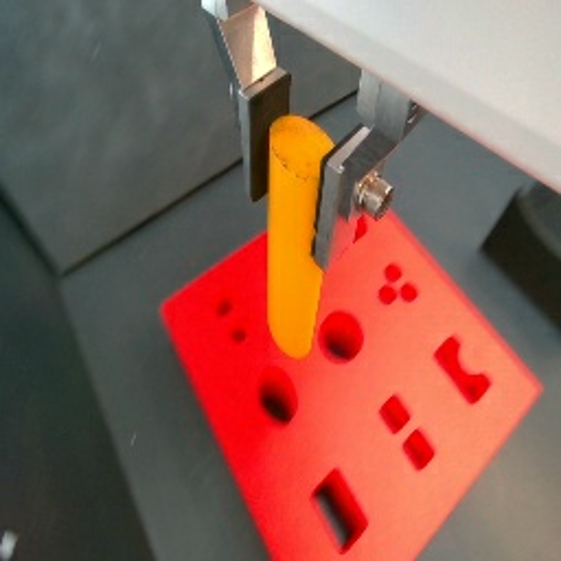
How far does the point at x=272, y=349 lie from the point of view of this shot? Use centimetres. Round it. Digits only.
28
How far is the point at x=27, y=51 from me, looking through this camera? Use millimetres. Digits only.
323
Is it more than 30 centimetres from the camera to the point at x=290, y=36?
yep
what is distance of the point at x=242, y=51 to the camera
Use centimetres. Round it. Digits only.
13
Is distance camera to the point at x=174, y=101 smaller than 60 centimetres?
yep
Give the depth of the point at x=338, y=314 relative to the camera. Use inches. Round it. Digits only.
12
